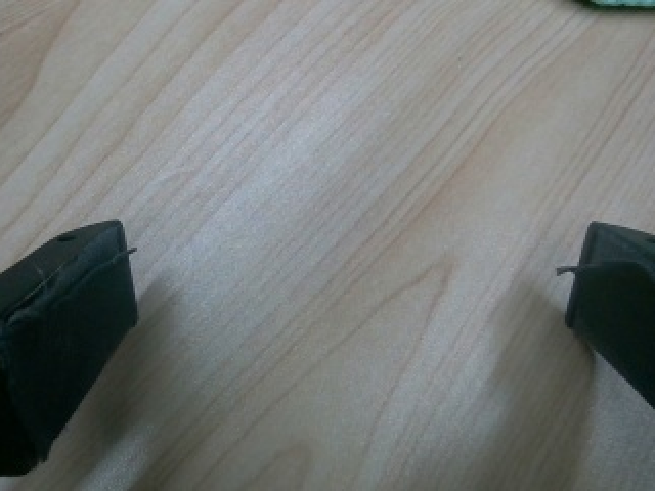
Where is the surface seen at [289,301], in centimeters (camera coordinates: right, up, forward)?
(-0.8, -1.2, 9.8)

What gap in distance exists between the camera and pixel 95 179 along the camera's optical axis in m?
0.108

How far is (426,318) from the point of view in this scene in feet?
0.319

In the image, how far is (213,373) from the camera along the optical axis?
0.300 ft

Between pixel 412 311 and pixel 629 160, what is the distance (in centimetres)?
7.1

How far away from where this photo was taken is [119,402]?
8.9 centimetres

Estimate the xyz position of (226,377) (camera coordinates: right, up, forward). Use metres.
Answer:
(-0.021, -0.027, 0.091)

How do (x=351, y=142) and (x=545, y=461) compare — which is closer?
(x=545, y=461)

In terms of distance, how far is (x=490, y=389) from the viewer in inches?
3.62

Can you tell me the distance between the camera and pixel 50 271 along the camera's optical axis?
63mm

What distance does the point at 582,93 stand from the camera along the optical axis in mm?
122

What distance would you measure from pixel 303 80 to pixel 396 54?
2.8 cm

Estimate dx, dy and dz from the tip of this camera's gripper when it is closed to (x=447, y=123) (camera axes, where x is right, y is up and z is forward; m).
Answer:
(0.024, 0.034, 0.005)

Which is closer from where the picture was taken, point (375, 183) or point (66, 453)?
point (66, 453)

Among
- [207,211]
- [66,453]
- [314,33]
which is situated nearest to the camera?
[66,453]

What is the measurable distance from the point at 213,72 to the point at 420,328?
0.285 ft

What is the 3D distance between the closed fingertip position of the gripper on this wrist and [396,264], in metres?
0.013

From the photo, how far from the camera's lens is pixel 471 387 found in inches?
3.62

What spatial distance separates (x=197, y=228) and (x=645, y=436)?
10.4cm

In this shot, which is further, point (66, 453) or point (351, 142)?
point (351, 142)

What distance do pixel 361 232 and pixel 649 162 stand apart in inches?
3.04

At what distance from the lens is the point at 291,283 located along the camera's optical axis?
0.099 metres

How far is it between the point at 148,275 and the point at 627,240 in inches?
3.70

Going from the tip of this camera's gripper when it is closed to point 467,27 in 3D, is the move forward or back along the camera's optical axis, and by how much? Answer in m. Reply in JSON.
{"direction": "forward", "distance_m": 0.018}

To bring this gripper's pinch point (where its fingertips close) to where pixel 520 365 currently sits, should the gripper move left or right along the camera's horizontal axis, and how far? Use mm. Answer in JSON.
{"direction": "right", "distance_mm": 33}

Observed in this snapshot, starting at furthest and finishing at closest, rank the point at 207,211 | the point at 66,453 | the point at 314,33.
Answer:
the point at 314,33 → the point at 207,211 → the point at 66,453

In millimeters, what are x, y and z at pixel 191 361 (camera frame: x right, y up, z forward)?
(-29, -24, 92)
